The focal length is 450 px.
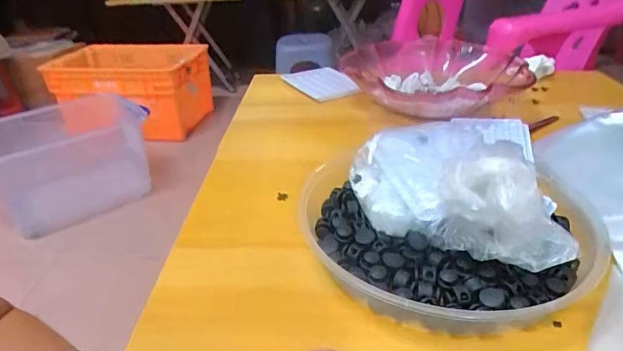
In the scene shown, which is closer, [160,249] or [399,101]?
[399,101]

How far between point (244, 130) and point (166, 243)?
1.06m

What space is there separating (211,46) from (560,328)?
2162 mm

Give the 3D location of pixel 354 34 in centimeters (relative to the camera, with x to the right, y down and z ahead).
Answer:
(21.7, -71.1, 225.3)

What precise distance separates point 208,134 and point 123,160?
329mm

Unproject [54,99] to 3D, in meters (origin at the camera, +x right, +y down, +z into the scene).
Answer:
(-0.950, -0.279, 1.653)

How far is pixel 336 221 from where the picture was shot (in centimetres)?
38.9

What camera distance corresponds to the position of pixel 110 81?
1.63 meters

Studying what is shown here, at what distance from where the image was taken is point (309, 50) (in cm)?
198.8

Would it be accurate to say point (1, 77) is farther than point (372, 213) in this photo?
Yes

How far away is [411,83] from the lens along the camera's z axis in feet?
2.34

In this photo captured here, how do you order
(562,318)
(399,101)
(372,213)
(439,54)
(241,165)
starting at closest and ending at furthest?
(562,318) → (372,213) → (241,165) → (399,101) → (439,54)

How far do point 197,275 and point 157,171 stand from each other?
1.44 metres

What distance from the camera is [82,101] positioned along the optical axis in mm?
1592

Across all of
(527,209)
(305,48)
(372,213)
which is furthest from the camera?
(305,48)

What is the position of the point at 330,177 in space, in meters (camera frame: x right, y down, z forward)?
(0.018, 0.002, 0.424)

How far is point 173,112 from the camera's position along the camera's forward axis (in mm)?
1688

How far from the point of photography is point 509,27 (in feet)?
2.65

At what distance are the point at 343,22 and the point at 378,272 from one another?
2.10 m

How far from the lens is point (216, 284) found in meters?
0.36

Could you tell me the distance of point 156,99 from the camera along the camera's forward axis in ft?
5.48

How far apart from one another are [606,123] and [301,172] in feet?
1.07

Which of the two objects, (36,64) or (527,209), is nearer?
(527,209)
